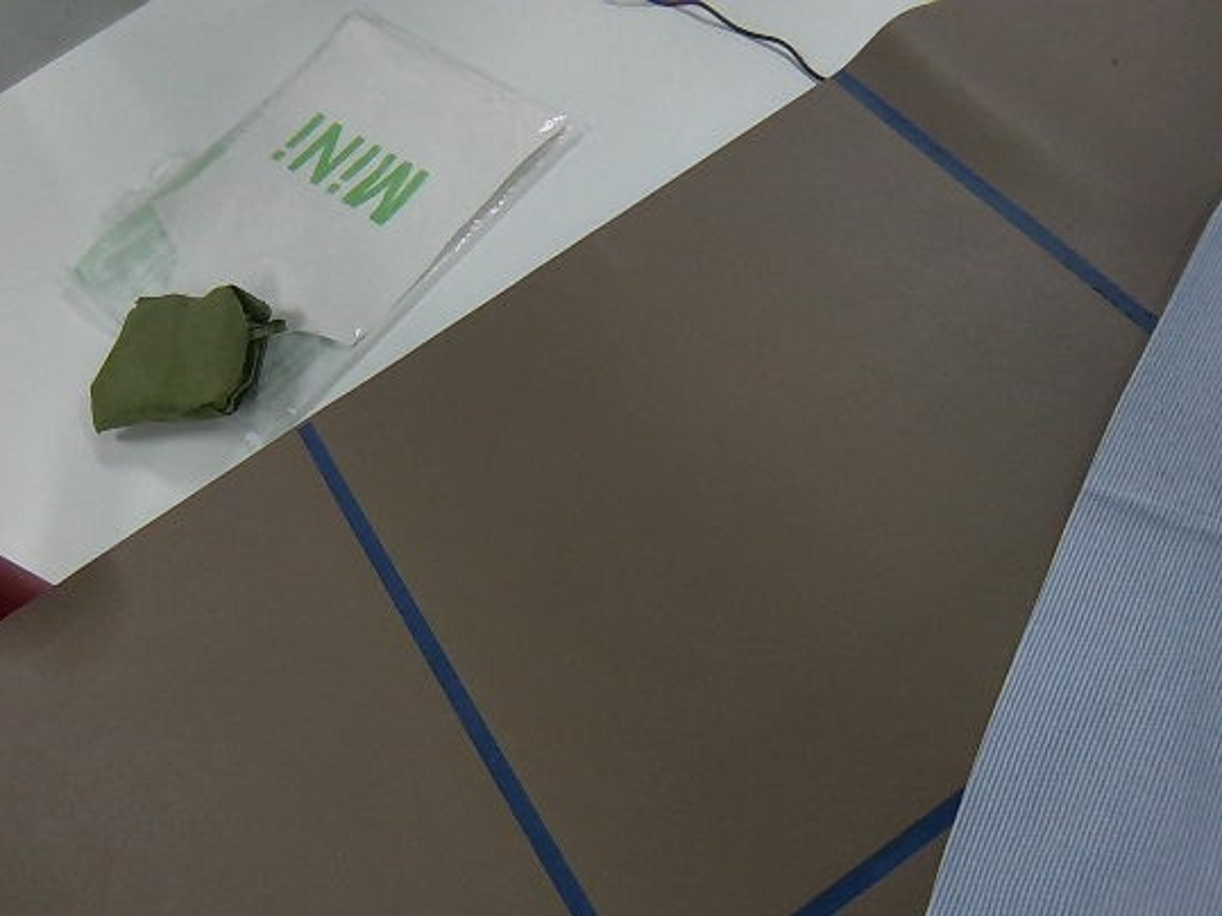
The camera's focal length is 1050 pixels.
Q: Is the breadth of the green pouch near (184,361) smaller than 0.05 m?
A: No
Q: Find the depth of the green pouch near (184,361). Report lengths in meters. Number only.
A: 0.764
